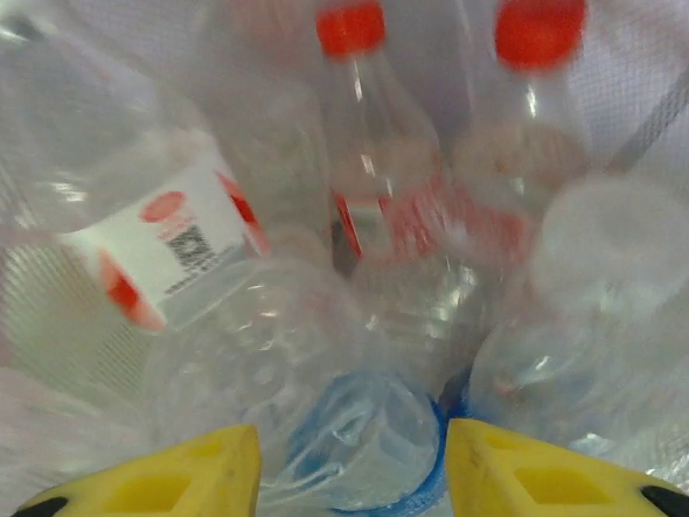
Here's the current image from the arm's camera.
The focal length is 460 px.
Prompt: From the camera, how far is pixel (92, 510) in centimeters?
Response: 6.0 cm

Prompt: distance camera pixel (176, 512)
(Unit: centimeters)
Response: 6.0 cm

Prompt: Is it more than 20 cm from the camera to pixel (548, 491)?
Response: no

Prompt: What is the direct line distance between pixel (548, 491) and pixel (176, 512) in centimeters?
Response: 5.6 cm

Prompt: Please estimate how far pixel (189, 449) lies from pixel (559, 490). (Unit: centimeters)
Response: 6.2 cm

